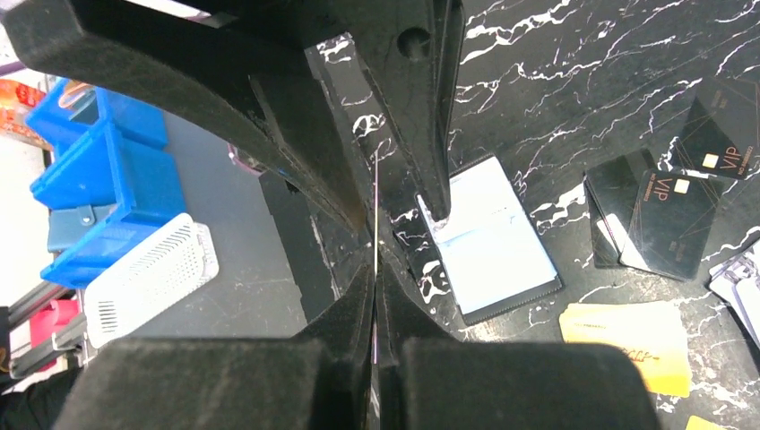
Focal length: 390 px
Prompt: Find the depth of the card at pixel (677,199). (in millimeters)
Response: ~326 millimeters

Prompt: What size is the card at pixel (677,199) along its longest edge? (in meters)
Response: ~0.085 meters

